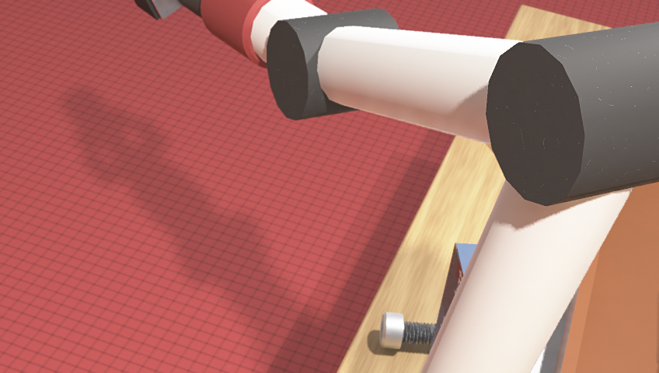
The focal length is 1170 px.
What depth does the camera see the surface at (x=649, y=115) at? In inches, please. Approx. 18.0 in
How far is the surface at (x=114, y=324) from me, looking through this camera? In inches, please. Approx. 76.8 in
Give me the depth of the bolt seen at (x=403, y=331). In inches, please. Approx. 39.8 in
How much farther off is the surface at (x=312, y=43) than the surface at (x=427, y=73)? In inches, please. Approx. 6.2 in
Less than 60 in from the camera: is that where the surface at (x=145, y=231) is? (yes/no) No
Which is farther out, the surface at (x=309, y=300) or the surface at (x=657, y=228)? The surface at (x=309, y=300)
